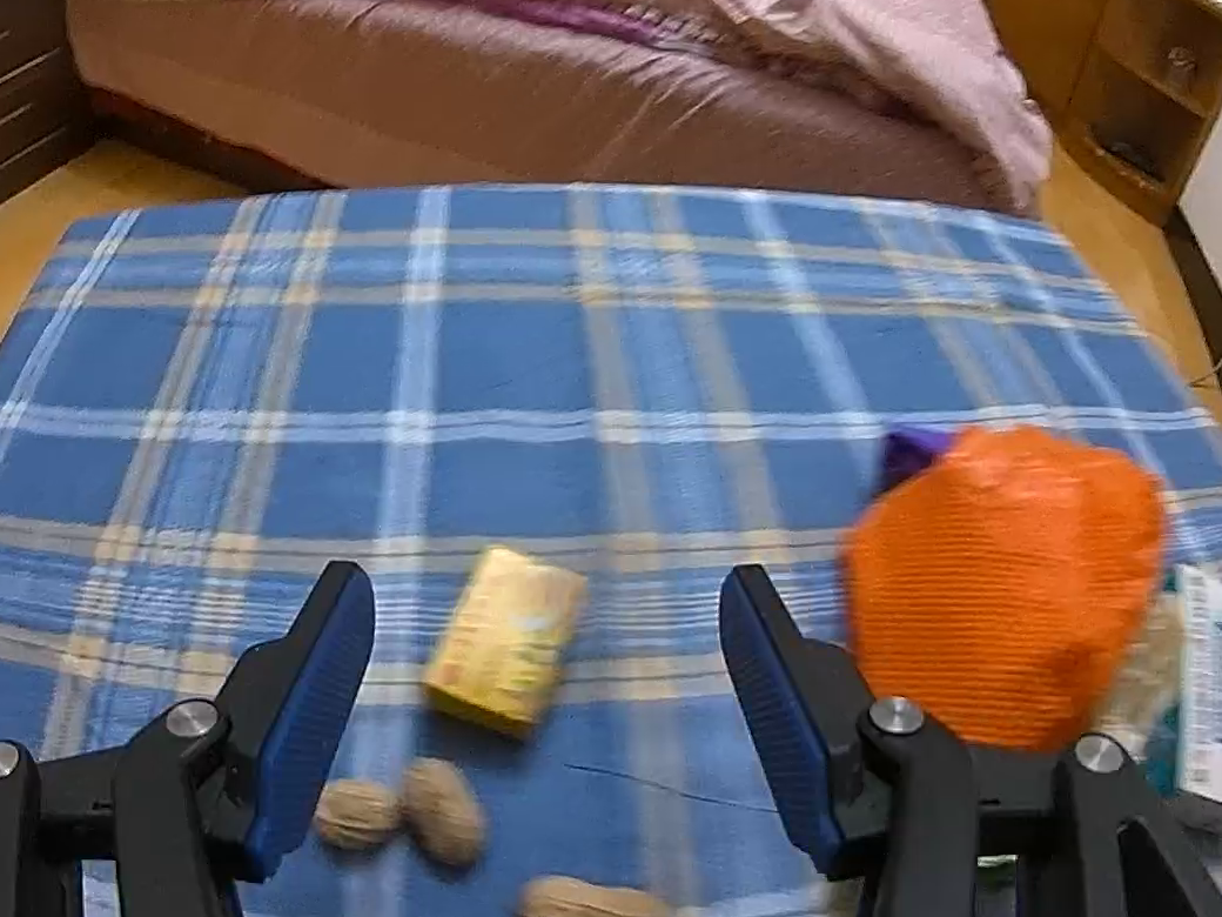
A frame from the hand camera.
width of the yellow carton @ [515, 618] (mm): 27
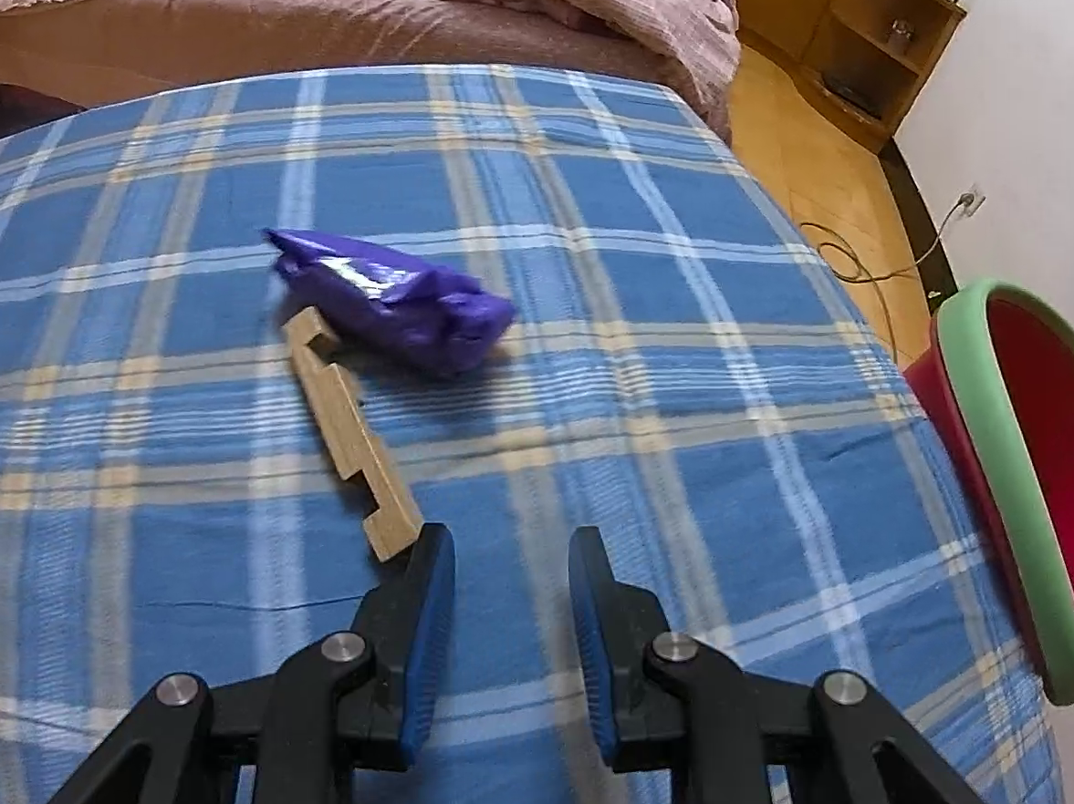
width of the purple wrapper @ [426, 315] (mm): 27
